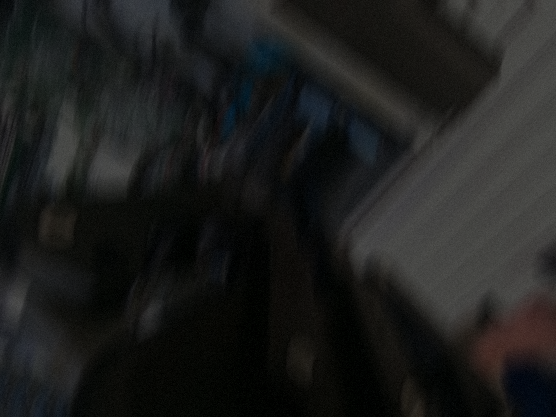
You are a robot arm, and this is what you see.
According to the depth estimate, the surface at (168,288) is 0.247 m from the camera.
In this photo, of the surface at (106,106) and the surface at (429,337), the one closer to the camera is the surface at (429,337).
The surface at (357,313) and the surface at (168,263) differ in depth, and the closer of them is the surface at (357,313).
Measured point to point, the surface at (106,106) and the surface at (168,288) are 0.179 m apart.
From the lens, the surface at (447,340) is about 0.095 m away.
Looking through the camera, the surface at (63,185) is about 0.348 m away.
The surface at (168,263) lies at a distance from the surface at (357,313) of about 0.059 m.
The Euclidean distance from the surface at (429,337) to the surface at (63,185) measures 0.367 m.
